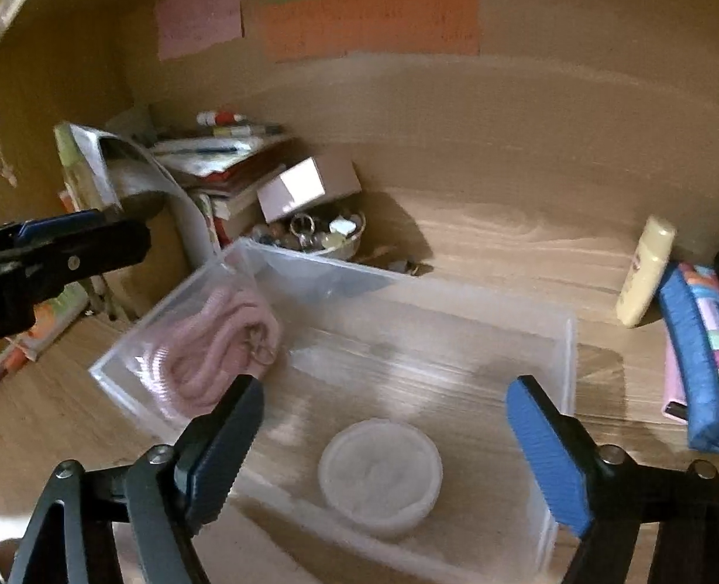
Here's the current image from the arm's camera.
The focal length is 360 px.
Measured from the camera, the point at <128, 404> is 16.1 cm away.
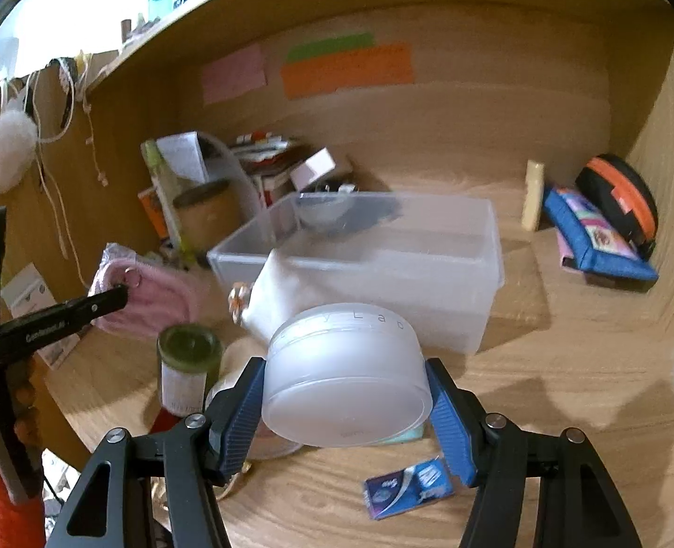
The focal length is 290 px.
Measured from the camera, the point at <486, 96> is 31.6 cm away.
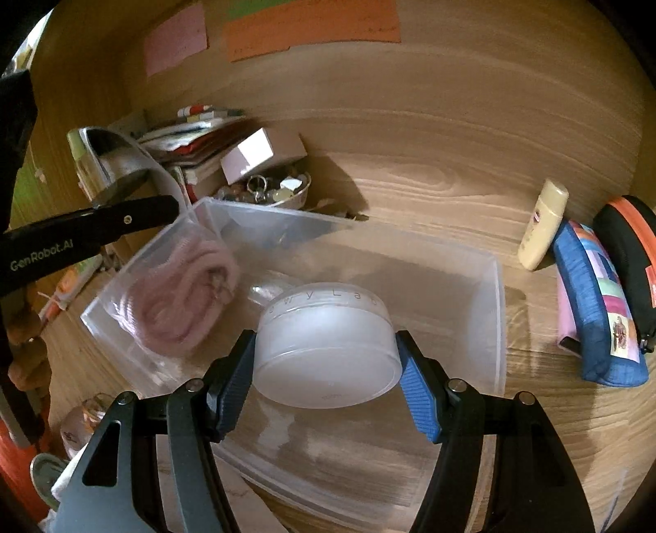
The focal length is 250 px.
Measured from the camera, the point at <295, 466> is 12.5 cm away.
